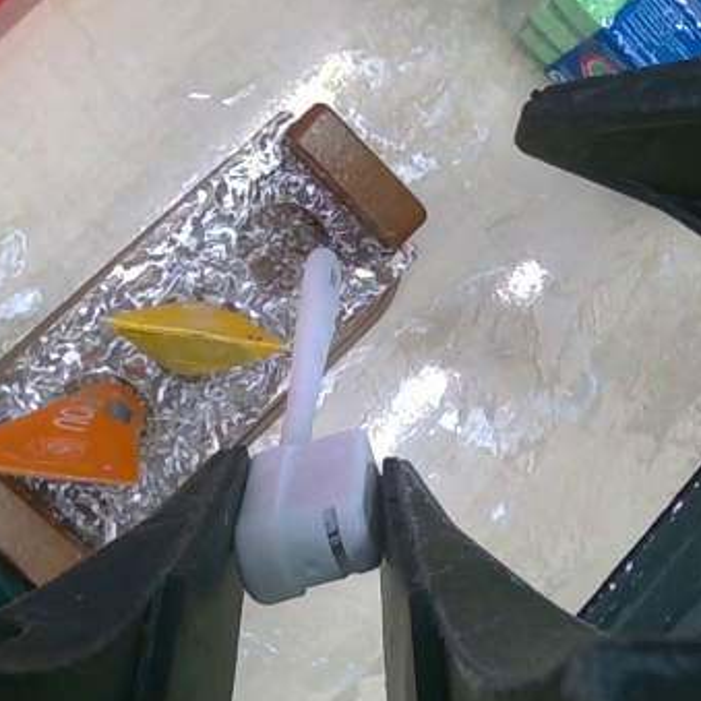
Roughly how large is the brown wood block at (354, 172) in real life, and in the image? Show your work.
Physical size ≈ 5.9 cm
Edge pixels: (299, 117), (415, 233)
Size in pixels = √((415 − 299)² + (233 − 117)²) = 164 px
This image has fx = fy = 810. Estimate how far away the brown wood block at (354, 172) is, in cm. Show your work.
Distance = focal length × physical size / size in pixels = 810 × 5.9 / 164 = 29.1 cm
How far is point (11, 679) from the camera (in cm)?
4.3
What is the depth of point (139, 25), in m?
0.380
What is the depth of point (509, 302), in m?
0.420
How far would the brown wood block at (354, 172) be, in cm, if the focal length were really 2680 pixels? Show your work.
Distance = focal length × physical size / size in pixels = 2680 × 5.9 / 164 = 96.4 cm
